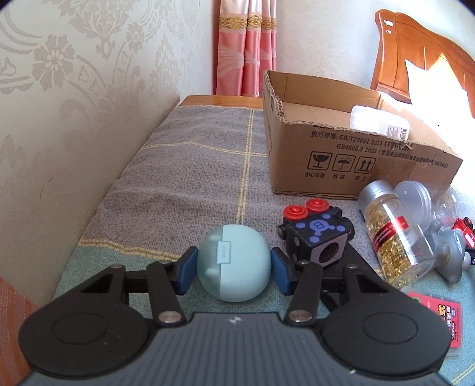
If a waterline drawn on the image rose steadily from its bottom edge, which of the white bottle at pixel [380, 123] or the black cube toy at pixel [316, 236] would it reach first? The black cube toy.
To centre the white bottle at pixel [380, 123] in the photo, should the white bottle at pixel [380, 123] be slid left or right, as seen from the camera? Left.
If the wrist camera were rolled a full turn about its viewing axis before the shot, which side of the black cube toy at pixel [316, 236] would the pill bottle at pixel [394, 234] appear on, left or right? Right.
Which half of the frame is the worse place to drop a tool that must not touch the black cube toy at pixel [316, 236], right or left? Right.
